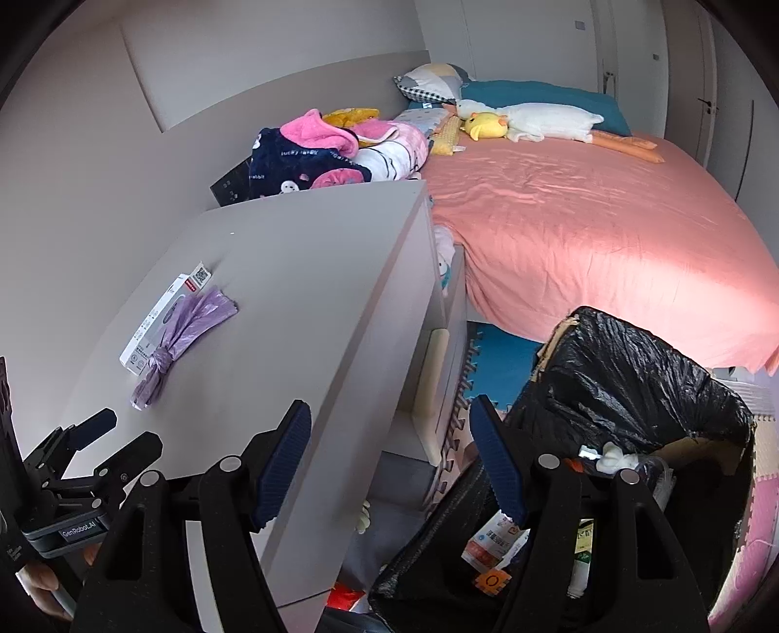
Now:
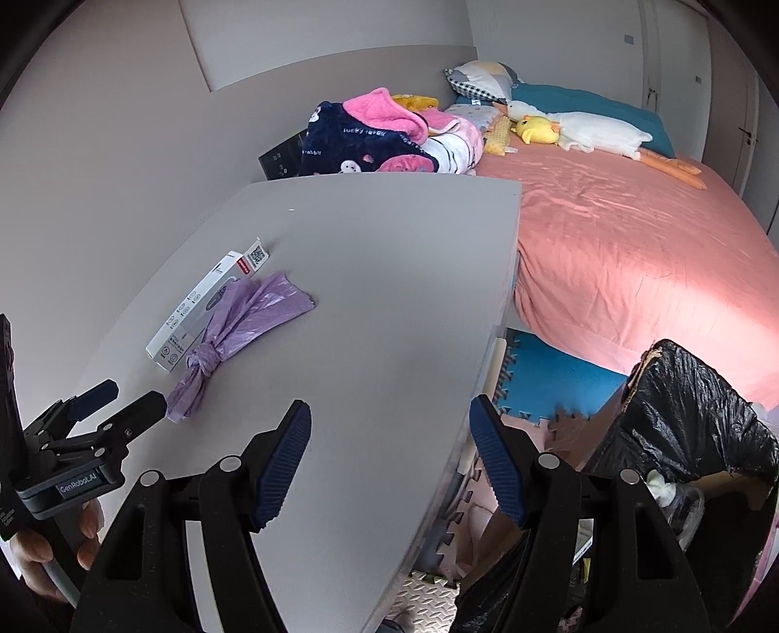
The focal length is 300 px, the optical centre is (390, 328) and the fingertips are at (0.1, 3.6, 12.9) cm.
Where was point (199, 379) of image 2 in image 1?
[157, 375]
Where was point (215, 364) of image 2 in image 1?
[169, 363]
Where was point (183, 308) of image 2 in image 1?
[146, 324]
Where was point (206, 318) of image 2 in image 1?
[163, 329]
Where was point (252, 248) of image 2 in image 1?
[196, 270]
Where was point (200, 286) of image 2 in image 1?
[157, 304]
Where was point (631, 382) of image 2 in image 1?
[541, 351]
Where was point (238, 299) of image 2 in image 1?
[184, 311]
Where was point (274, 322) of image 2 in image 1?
[207, 325]
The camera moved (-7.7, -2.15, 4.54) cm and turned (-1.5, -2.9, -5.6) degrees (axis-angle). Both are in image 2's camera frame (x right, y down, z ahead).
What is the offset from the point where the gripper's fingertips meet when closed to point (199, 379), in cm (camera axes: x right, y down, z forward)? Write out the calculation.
Same point in image 1: (157, 375)
Lens distortion: significant, but it mostly cancels in the depth
Corrected for the turn = (157, 375) rotated by (1.5, 2.9, 5.6) degrees = (178, 344)
Shift in y = 344 − 379 = -35 px
Pixels from centre = 344 − 328 = 16 px
Depth = (focal length × move down − pixels from centre × move ahead) / shift = (300 × (-2.15) − 16 × 4.54) / (-35) = (-645 − 72.64) / (-35) = -717.64 / (-35) = 20.5 cm
Right of the camera ≈ -15.5 cm
Down from the camera ≈ 4.2 cm
Offset = (right, down, depth) − fingertips = (-15.5, 4.2, 20.5) − (0.1, 3.6, 12.9) = (-15.6, 0.6, 7.6) cm
Is that point where the fingertips would close? no
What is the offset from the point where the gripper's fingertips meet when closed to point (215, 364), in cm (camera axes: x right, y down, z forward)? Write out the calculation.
Same point in image 1: (169, 363)
Lens distortion: significant, but it mostly cancels in the depth
Corrected for the turn = (169, 363) rotated by (1.5, 2.9, 5.6) degrees = (190, 334)
Shift in y = 334 − 364 = -30 px
Pixels from centre = 334 − 328 = 6 px
Depth = (focal length × move down − pixels from centre × move ahead) / shift = (300 × (-2.15) − 6 × 4.54) / (-30) = (-645 − 27.24) / (-30) = -672.24 / (-30) = 22.4 cm
Right of the camera ≈ -14.9 cm
Down from the camera ≈ 3.1 cm
Offset = (right, down, depth) − fingertips = (-14.9, 3.1, 22.4) − (0.1, 3.6, 12.9) = (-15.0, -0.5, 9.5) cm
Is that point where the fingertips would close? no
